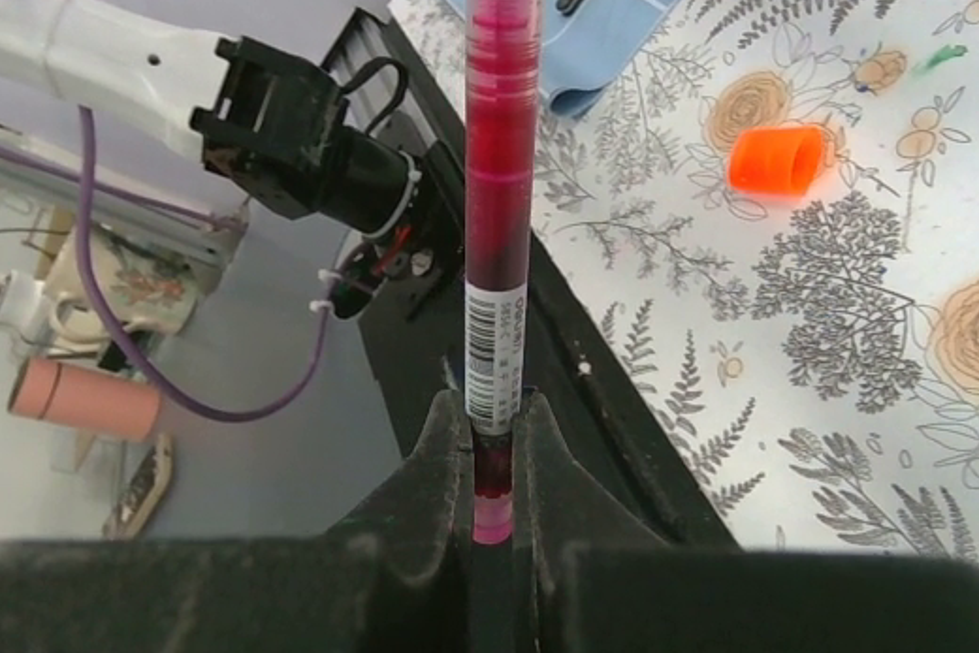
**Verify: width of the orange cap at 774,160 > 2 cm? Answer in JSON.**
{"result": true}

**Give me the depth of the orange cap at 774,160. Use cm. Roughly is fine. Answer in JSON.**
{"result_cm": 29}

